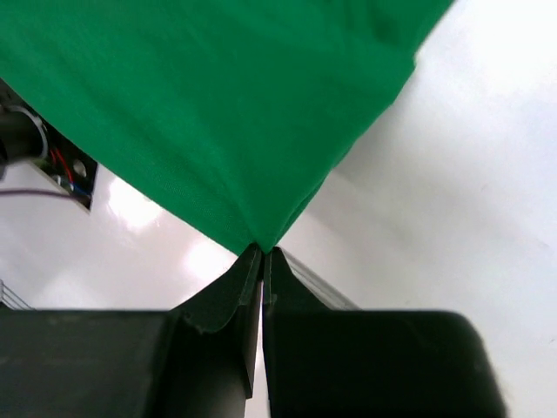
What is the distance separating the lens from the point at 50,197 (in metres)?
0.50

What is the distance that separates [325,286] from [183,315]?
330 millimetres

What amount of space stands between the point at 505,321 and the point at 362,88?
0.760 feet

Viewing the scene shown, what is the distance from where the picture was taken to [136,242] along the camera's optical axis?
0.46 m

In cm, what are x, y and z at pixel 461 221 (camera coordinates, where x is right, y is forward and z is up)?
(14.5, 26.9, -0.6)

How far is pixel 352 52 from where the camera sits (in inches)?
10.15

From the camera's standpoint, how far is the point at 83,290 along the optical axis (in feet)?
1.91

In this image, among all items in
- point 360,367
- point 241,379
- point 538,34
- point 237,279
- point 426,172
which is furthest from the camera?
point 426,172

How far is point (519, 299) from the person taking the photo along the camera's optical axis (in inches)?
10.89

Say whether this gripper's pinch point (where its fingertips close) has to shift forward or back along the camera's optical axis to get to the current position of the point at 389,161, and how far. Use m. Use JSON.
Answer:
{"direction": "forward", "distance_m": 0.123}

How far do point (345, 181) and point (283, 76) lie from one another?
102 mm

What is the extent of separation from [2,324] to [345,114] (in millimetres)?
268

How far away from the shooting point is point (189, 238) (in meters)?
0.41

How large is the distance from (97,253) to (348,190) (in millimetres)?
406

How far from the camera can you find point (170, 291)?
475 millimetres

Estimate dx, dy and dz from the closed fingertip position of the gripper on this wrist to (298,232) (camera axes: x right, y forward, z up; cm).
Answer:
(2.5, 19.0, -0.1)

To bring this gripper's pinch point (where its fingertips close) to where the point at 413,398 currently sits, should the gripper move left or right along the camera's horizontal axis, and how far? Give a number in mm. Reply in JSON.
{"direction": "right", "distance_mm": 19}

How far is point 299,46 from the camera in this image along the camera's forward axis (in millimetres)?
269

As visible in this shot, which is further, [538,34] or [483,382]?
[538,34]

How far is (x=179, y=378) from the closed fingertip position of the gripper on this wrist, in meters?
0.11

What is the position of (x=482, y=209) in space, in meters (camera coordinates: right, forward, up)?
(0.156, 0.258, 0.004)

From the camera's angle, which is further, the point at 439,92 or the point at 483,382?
the point at 439,92

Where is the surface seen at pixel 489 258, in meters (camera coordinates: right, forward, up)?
(0.170, 0.272, -0.035)

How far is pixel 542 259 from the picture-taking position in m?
0.26

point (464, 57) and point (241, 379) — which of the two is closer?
point (241, 379)

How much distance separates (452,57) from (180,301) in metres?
0.42

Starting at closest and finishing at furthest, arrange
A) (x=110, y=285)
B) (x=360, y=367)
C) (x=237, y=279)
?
1. (x=360, y=367)
2. (x=237, y=279)
3. (x=110, y=285)
